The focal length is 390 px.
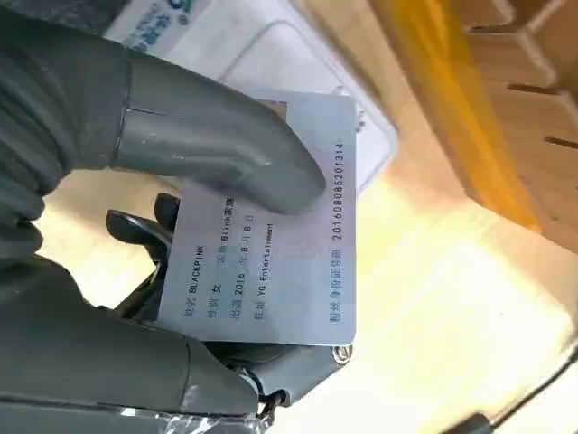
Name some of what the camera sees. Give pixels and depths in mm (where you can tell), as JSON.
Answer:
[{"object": "pale printed card", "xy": [286, 262]}, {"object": "sensor", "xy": [233, 41], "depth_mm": 166}, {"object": "wooden divider box", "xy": [557, 108], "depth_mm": 139}]

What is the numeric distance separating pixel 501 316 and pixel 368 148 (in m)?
0.232

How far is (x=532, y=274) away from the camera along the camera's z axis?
1.086 feet

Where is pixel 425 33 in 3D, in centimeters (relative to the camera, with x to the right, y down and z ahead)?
(6.2, -8.2, 17.2)

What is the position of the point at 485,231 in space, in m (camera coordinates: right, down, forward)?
(0.149, 0.011, 0.288)

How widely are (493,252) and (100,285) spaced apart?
0.275 meters

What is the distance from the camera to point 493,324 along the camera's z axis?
332 millimetres

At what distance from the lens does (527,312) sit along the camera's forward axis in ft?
1.141

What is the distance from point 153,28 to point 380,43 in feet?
0.374

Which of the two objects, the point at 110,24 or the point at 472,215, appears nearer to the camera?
the point at 110,24

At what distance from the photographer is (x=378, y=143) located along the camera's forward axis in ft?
0.672

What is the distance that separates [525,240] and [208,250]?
0.290 meters

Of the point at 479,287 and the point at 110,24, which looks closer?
the point at 110,24

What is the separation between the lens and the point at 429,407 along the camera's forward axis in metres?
0.330

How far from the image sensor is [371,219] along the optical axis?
24.3 centimetres

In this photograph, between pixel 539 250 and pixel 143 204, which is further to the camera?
pixel 539 250

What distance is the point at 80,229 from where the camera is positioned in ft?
0.606

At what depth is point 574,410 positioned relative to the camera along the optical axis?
1.458 ft
